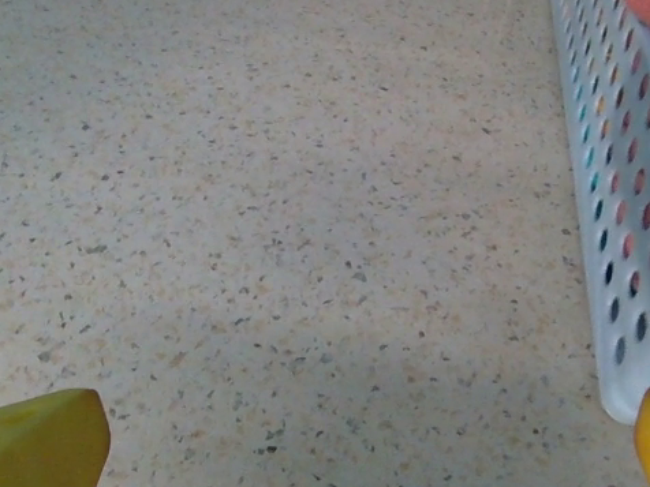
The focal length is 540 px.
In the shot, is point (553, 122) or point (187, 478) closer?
point (187, 478)

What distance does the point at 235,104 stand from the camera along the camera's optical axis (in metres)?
0.26

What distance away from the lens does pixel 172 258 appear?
207mm

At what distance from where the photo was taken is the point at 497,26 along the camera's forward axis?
0.31 meters

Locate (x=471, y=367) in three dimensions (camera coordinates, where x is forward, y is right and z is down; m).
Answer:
(0.181, 0.050, 0.042)

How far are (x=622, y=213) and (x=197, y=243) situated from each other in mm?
154

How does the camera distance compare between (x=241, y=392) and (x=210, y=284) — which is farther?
(x=210, y=284)

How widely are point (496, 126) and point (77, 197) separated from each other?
192mm

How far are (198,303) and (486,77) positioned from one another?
193mm

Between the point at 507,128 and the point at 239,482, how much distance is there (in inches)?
7.66

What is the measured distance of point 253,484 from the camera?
15.9 cm

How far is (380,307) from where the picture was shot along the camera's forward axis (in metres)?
0.20

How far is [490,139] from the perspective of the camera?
25.0cm

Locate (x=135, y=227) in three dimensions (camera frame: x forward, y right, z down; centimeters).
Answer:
(21.6, -7.4, -0.7)

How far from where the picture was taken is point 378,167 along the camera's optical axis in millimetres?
238

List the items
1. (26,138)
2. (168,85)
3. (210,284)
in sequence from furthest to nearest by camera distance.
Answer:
(168,85)
(26,138)
(210,284)

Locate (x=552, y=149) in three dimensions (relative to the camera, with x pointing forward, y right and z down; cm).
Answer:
(24.7, 10.9, -4.5)

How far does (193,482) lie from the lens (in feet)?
0.52

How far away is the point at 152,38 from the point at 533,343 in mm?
250

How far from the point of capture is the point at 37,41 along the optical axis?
0.29 meters

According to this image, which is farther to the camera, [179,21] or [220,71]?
[179,21]

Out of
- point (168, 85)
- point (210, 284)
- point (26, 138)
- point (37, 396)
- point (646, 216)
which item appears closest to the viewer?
point (646, 216)

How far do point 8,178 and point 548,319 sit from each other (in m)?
0.22
